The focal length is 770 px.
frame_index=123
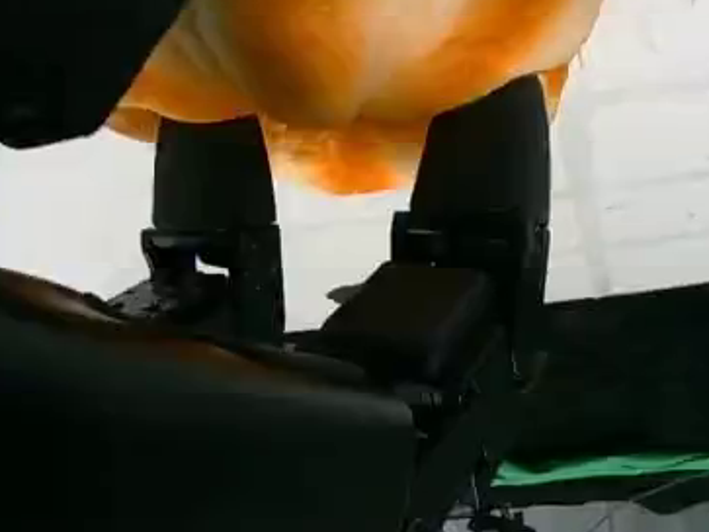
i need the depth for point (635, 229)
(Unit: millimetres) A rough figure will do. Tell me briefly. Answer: I'd estimate 379 mm.
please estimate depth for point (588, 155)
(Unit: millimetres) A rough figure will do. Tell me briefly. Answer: 288 mm, roughly.
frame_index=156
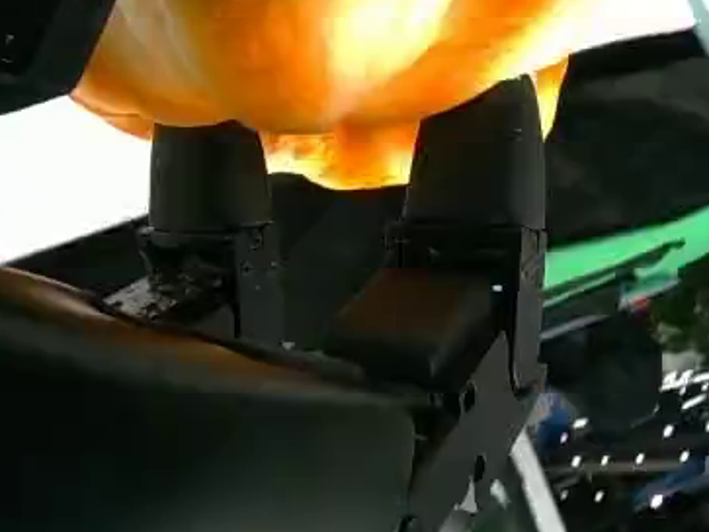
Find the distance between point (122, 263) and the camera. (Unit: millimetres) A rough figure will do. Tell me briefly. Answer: Approximately 583 mm.
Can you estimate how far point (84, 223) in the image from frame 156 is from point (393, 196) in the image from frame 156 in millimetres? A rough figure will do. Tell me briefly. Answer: Just about 408 mm.
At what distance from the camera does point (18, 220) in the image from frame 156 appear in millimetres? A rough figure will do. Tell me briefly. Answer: 492 mm from the camera.
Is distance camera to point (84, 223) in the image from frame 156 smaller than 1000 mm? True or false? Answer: True
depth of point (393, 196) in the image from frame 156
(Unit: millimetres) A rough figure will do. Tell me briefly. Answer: Depth: 868 mm.
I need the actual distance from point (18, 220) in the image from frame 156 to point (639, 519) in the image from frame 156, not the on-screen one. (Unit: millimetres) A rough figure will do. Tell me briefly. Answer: About 5875 mm, straight-line.
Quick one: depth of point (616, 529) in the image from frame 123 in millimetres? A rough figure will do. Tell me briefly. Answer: Around 1801 mm.
